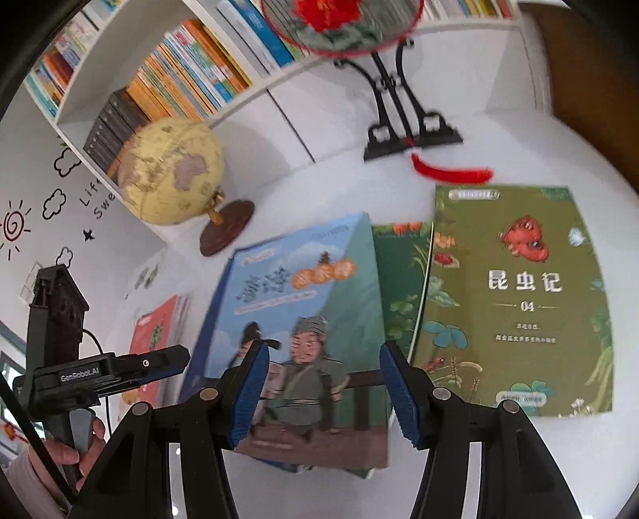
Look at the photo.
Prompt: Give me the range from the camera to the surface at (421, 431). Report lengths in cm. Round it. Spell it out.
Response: Six centimetres.

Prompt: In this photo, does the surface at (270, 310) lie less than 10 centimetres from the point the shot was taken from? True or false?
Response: False.

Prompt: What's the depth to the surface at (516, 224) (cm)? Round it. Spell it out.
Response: Eighteen centimetres.

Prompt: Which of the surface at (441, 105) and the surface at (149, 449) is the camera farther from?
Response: The surface at (441, 105).

